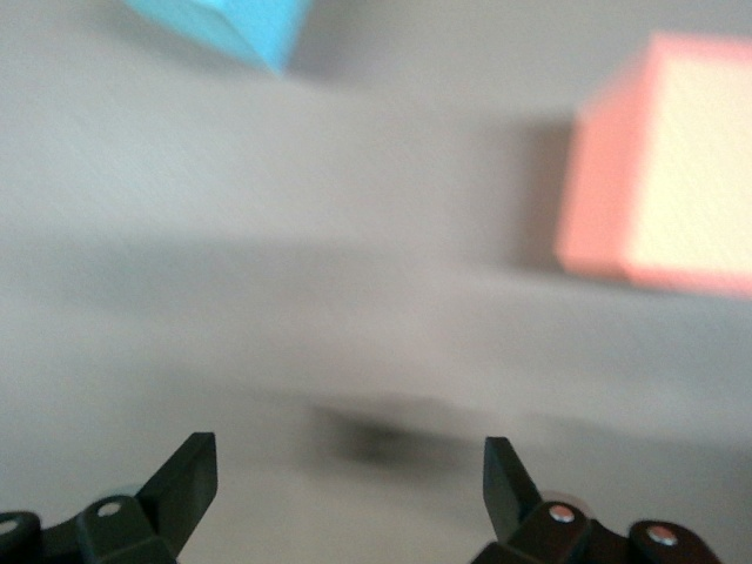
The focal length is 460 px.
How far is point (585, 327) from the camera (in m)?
0.177
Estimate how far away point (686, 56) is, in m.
0.104
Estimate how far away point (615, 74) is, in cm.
16.8
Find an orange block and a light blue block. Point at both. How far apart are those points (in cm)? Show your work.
Orange block: at (656, 208), depth ≈ 10.7 cm
Light blue block: at (256, 32), depth ≈ 15.5 cm
Gap in the image plane ≈ 12.8 cm
Depth gap = 15.5 − 10.7 = 4.8 cm
Distance = √(gap in the image plane² + depth gap²) = √(12.8² + 4.8²) = 13.7 cm
